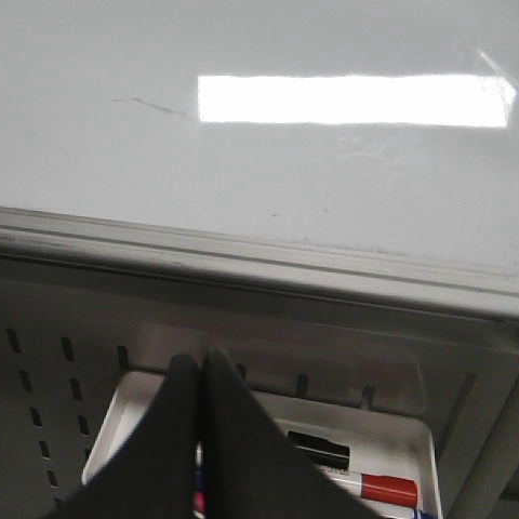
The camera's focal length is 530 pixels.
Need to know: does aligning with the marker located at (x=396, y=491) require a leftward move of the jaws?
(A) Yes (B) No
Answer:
(B)
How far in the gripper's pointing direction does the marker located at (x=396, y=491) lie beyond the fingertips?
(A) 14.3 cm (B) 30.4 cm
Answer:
(A)
